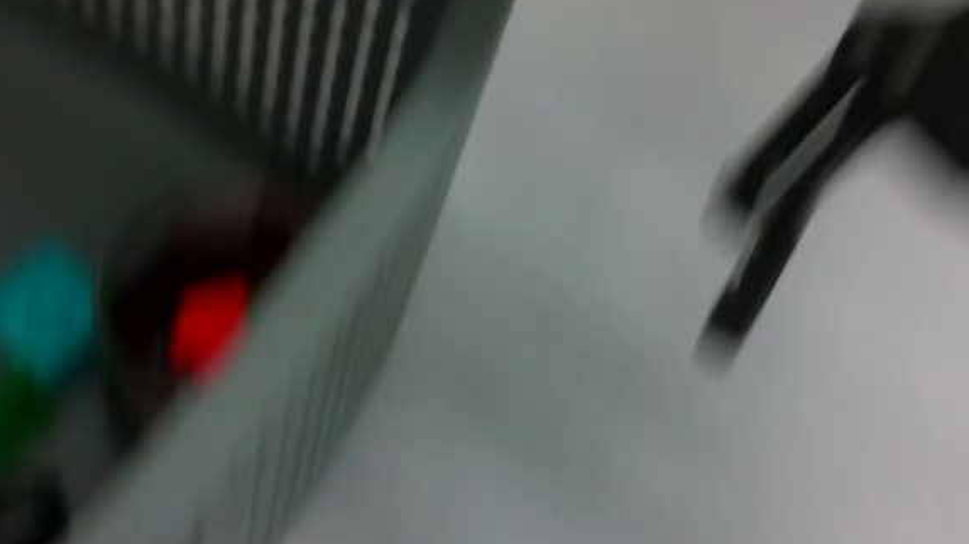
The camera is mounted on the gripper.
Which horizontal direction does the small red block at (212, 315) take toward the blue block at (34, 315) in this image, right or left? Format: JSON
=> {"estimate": "left"}
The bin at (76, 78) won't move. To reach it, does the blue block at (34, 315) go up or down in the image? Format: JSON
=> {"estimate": "up"}
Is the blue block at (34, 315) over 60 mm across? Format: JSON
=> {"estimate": false}
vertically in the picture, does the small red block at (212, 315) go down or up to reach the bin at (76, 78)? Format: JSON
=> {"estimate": "up"}
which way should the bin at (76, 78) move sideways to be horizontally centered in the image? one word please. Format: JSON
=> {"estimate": "right"}
